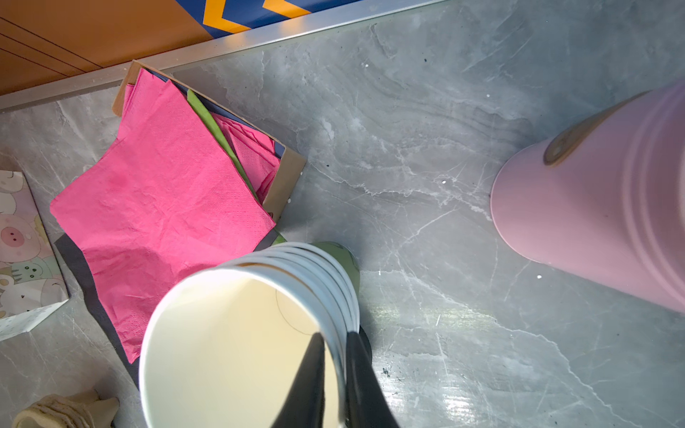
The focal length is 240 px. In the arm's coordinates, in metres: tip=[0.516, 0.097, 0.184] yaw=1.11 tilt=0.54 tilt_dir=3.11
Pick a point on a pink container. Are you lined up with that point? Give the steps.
Pink container: pixel (588, 214)
Spot straight below the gripper: (331, 344)
Error right in the image ≈ 0.116 m
Error up in the image ≈ 0.047 m
Image right, in the arm's axes = (cos(yaw), sin(yaw)) = (cos(1.11), sin(1.11)) = (0.445, 0.896)
Image up, in the arm's axes = (-sin(yaw), cos(yaw)) = (-0.896, 0.445)
Move = error right · image right + error up · image up = 0.116 · (0.445, 0.896) + 0.047 · (-0.896, 0.445) = (0.010, 0.125) m
New position = tip + move = (0.516, 0.097) + (0.010, 0.125) = (0.526, 0.222) m
Distance to move = √(0.010² + 0.125²) = 0.125 m
Lined up (within 0.02 m)? 0.125 ≥ 0.02, so no
